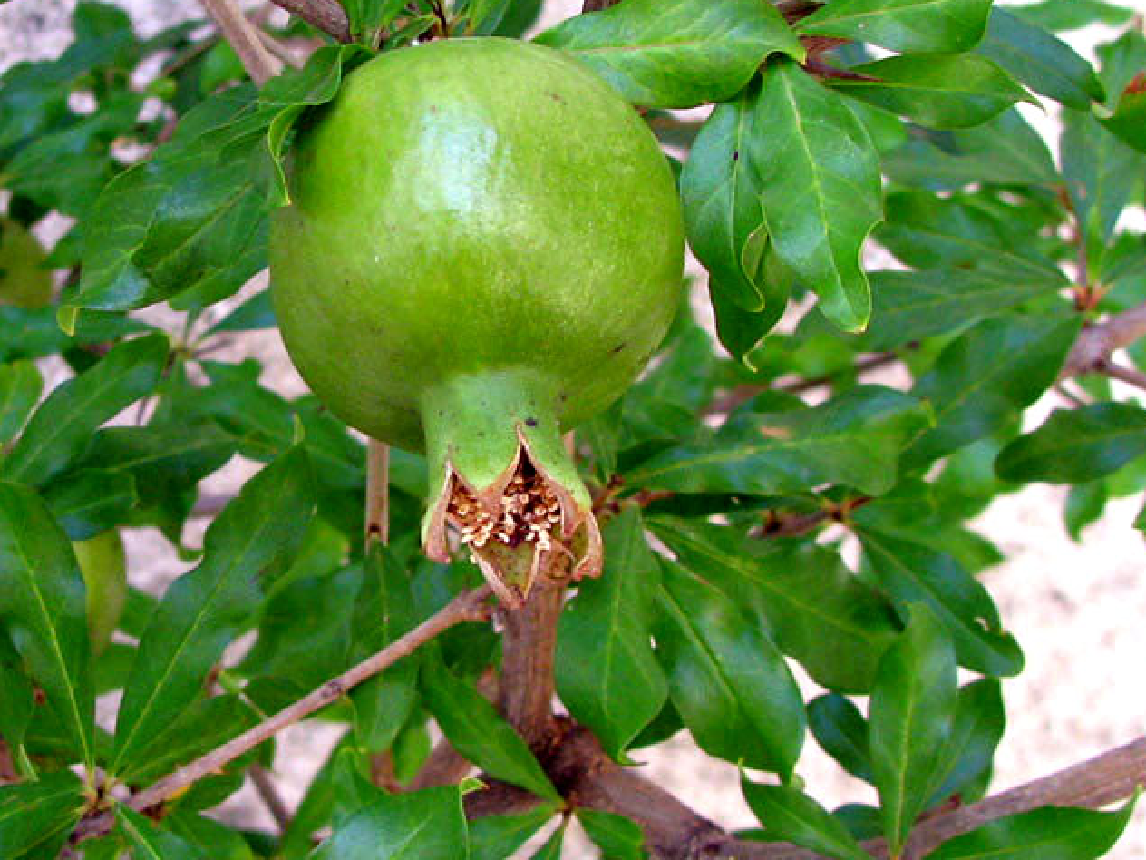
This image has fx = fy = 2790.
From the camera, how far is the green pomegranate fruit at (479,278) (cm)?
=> 36.5 centimetres
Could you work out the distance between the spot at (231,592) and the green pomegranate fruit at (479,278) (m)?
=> 0.115 metres
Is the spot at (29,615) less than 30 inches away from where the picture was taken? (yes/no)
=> yes
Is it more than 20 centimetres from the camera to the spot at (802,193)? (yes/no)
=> yes
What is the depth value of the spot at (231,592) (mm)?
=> 461 millimetres
